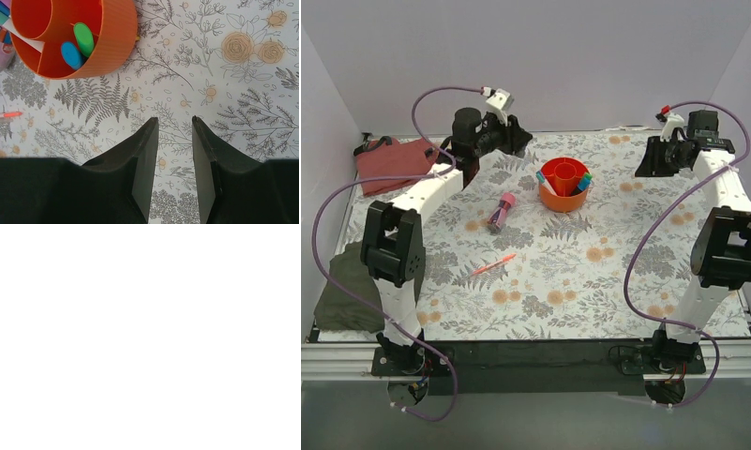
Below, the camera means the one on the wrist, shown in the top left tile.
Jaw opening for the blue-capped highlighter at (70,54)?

1.7 cm

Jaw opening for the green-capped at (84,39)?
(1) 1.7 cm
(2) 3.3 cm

(1) 1.7 cm

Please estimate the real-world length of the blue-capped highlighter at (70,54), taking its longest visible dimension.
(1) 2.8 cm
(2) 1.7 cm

(1) 2.8 cm

